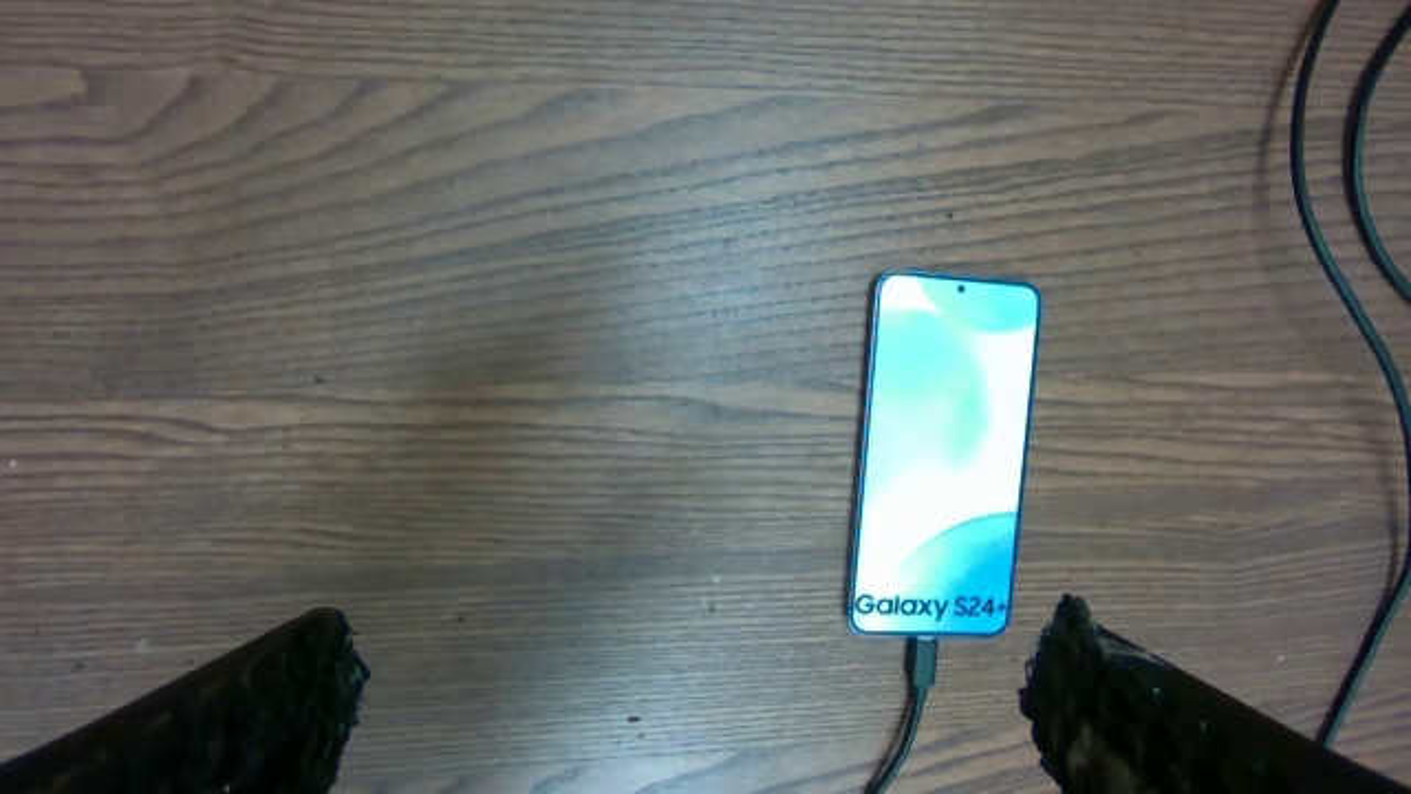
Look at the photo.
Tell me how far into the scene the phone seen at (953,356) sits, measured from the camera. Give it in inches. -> About 12.1 in from the camera.
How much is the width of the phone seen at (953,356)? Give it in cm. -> Around 7.4 cm, I'd say.
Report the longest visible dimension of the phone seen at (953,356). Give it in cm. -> It's about 15.6 cm long.
